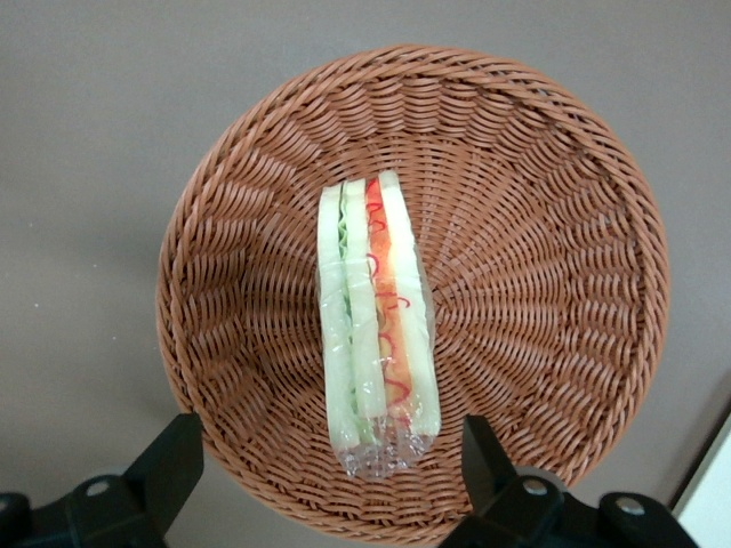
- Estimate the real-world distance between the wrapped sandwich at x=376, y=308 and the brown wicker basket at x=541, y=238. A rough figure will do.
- 14 cm
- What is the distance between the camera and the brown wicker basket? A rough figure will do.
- 29 cm
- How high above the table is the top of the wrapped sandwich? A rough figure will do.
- 13 cm
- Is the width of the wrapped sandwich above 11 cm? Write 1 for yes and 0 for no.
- 0
